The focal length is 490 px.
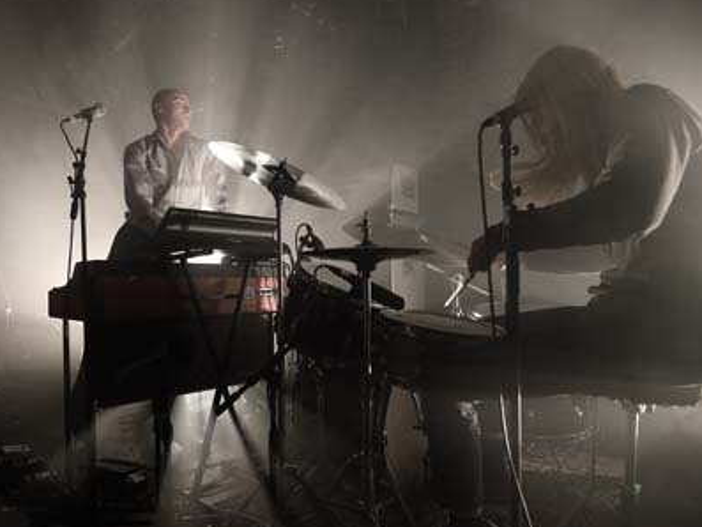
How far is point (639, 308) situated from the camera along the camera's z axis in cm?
157

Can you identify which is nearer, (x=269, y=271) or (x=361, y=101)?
(x=269, y=271)

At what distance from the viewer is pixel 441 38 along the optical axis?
525 centimetres

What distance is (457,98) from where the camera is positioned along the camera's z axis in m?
6.07

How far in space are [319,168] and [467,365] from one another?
5601 mm

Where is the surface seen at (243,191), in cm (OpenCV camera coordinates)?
(-169, -110, 740)

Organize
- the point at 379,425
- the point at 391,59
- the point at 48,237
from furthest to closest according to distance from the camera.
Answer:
the point at 48,237 > the point at 391,59 > the point at 379,425

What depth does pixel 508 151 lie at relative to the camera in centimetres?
145

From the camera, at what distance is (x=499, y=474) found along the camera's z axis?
2.72m

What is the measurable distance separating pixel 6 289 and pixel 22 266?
1.46ft

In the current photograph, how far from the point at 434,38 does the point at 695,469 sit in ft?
14.2

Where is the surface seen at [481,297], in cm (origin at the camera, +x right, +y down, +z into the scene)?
(138, 38, 542)

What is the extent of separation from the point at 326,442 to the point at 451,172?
14.3 ft

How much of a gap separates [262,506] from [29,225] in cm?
597

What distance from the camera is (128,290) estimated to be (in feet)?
7.46

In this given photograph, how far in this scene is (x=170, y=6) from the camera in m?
5.62

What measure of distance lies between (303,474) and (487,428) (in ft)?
3.91

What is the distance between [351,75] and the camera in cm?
608

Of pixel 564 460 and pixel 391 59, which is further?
pixel 391 59

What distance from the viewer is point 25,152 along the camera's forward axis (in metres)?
6.53

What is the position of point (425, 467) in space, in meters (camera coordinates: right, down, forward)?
(0.40, 1.14, 2.73)

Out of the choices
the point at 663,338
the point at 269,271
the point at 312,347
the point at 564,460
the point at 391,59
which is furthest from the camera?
the point at 391,59

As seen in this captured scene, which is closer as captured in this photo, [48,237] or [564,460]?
[564,460]
